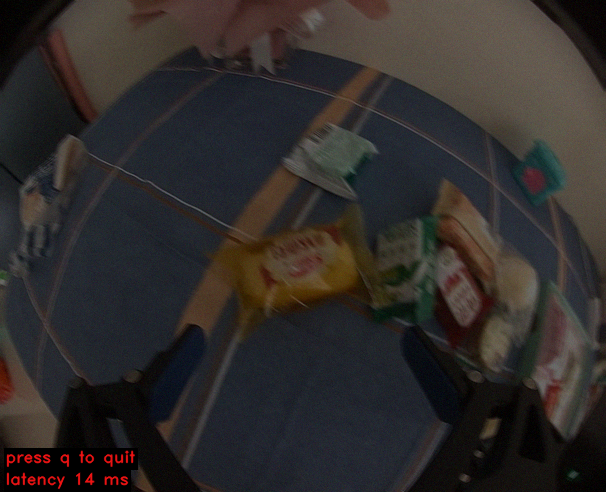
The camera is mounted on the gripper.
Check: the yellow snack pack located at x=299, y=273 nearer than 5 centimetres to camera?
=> no
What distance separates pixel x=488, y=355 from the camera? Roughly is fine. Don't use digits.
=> fourteen centimetres
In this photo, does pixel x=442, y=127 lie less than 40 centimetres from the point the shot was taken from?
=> yes
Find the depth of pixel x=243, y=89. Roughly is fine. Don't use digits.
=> twenty-four centimetres
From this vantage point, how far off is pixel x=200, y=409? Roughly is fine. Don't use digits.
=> fourteen centimetres
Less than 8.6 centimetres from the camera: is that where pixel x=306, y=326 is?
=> no
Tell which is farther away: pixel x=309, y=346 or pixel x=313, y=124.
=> pixel x=313, y=124
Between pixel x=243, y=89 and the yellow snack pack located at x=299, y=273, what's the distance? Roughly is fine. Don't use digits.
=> twenty-seven centimetres
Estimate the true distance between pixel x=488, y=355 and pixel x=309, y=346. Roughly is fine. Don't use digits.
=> sixteen centimetres
